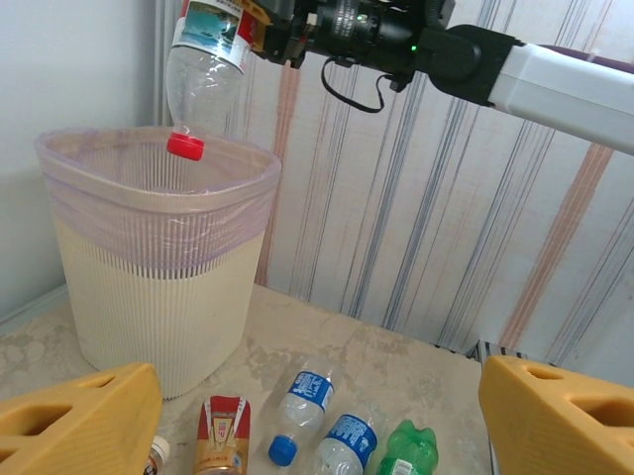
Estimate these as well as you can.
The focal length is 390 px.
1. If the gripper swept sideways toward the red-label bottle at column 203, row 87, which of its sides, right or left, would the gripper reach last, as seen from the camera?
Left.
2. Would taping a card over the right half of the image leave the red cap at column 185, row 146 mostly uncovered?
Yes.
3. If you kept only the pixel columns with index below width / 2, would the red cap at column 185, row 146 still be visible?
Yes.
4. Looking at a transparency of this image from its reverse side, is the bin at column 149, row 298 to the right or left?
Right.
5. If the bin at column 149, row 298 were shoved to the right across the picture, would it head toward the edge or the middle?
The middle.
